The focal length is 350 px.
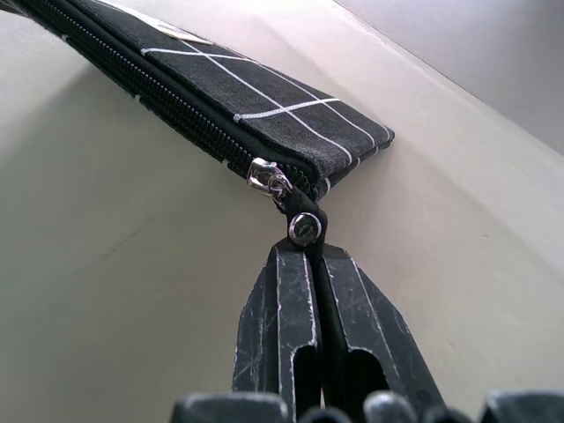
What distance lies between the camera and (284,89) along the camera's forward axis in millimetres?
159

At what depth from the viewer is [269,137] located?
0.316 ft

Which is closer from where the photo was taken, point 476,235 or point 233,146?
point 233,146

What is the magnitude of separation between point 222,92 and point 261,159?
0.034 meters

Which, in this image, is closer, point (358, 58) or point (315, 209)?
point (315, 209)

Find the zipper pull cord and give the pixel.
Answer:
[306,226]

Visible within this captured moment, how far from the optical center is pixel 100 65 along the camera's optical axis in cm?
10.8

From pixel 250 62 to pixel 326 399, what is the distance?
159mm

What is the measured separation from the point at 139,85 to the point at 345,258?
78 millimetres

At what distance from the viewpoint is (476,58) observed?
0.224 m

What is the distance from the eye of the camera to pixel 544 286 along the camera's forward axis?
156 millimetres

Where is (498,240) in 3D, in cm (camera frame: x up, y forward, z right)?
(-1.4, 16.6, 10.7)

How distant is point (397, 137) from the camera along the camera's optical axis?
198 millimetres

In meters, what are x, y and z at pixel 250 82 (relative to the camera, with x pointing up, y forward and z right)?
(0.052, 0.140, -0.011)

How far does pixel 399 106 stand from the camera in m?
0.209

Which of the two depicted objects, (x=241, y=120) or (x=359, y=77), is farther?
(x=359, y=77)

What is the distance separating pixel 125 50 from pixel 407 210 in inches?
5.51

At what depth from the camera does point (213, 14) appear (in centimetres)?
25.3
